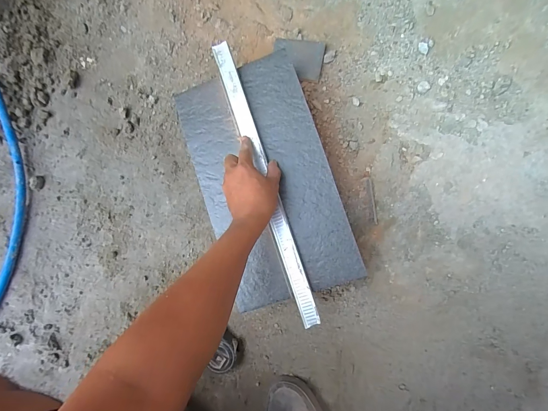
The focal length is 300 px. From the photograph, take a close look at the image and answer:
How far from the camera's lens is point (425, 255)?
0.53 m

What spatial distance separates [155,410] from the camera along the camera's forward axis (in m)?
0.24

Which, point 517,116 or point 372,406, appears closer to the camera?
point 517,116

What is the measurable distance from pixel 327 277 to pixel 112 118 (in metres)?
0.58

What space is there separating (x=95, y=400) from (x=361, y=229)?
18.14 inches

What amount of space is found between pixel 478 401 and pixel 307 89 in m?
0.63

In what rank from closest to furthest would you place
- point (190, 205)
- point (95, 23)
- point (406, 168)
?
point (406, 168) → point (190, 205) → point (95, 23)

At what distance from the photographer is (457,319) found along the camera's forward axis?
514mm

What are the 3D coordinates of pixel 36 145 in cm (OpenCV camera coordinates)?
(-57.3, -14.5, 72.8)

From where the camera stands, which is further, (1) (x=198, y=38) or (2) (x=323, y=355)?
(1) (x=198, y=38)

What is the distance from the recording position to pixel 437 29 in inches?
20.32

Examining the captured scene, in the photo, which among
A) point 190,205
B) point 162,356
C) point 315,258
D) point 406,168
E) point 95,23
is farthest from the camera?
point 95,23

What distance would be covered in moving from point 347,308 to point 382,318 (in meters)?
0.06

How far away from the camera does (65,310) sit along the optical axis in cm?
67.4

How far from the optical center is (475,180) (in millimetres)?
506

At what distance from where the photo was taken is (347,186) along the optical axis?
22.26 inches

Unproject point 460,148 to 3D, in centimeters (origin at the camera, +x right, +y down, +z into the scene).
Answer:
(31.2, -9.5, 50.7)

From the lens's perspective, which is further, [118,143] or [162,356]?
[118,143]

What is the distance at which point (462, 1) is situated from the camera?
506 millimetres

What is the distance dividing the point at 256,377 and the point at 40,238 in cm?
57.0

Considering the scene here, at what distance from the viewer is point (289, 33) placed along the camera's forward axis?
593mm

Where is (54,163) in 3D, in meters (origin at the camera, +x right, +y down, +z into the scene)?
(-0.520, -0.100, 0.716)

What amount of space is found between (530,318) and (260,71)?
612 mm
